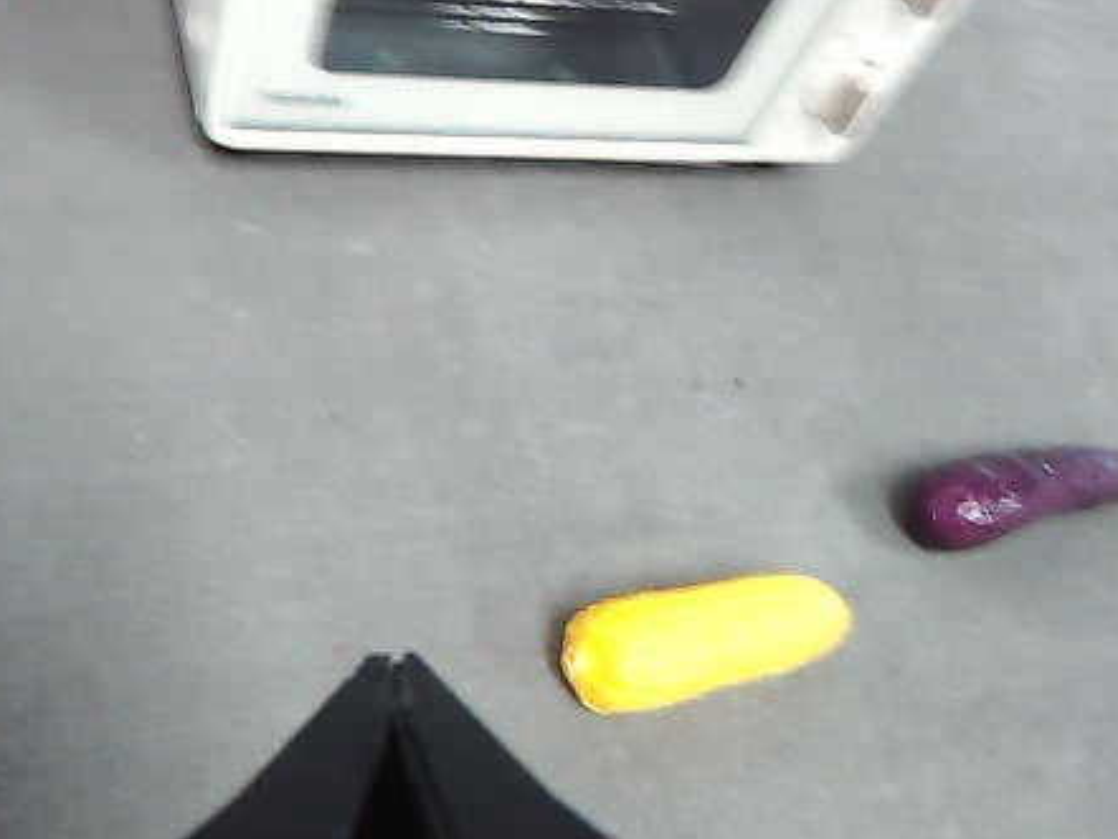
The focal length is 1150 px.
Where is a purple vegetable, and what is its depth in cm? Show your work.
Position in the image: (977, 498)
Endpoints: (1017, 452), (1037, 518)
Apparent size = √((1037 − 1017)² + (518 − 452)²) = 69 px
Real size ≈ 3.3 cm
Depth = focal length × real size / apparent size = 1150 × 3.3 / 69 = 55.0 cm
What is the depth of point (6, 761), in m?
0.399
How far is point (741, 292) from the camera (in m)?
0.614
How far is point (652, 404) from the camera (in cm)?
55.8
